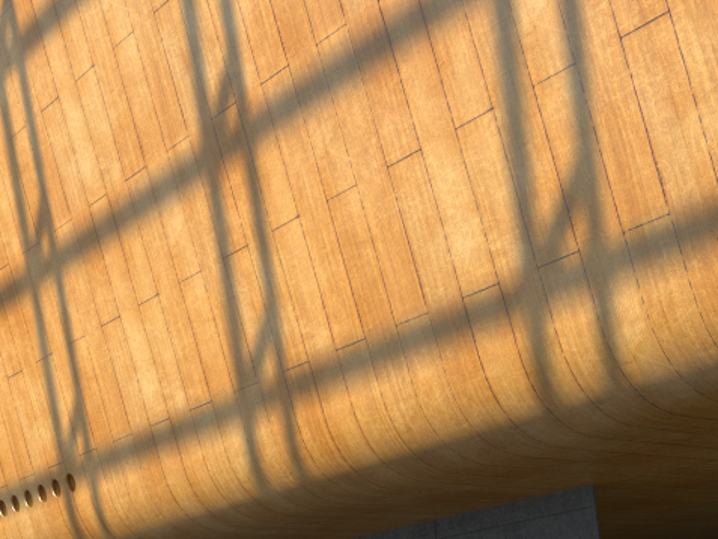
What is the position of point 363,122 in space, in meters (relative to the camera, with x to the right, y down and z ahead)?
(0.03, -0.83, 7.83)

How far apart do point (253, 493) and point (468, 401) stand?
232 centimetres

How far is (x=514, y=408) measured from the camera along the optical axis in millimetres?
7270

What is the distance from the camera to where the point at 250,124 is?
8590mm

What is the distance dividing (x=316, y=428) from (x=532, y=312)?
200cm

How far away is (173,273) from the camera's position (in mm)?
9410

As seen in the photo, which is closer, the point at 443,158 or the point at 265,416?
the point at 443,158

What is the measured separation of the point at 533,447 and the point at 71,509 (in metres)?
4.90

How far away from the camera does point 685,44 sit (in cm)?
622

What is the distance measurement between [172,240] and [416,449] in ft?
8.31

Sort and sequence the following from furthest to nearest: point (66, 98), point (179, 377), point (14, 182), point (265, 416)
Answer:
1. point (14, 182)
2. point (66, 98)
3. point (179, 377)
4. point (265, 416)

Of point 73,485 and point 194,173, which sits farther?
point 73,485

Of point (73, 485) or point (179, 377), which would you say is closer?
point (179, 377)

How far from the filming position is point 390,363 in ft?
25.8

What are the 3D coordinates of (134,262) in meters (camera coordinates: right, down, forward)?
(-1.63, -0.04, 9.76)

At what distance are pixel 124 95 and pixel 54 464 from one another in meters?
3.30

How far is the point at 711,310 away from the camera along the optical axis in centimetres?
624

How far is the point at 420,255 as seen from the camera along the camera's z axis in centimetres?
759

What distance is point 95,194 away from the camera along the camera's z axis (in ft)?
32.9

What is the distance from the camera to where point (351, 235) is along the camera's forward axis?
801 centimetres

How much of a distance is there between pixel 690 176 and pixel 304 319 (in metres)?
2.95

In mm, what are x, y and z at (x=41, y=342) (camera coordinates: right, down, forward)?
(-2614, 600, 10934)

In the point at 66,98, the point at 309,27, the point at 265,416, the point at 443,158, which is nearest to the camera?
the point at 443,158
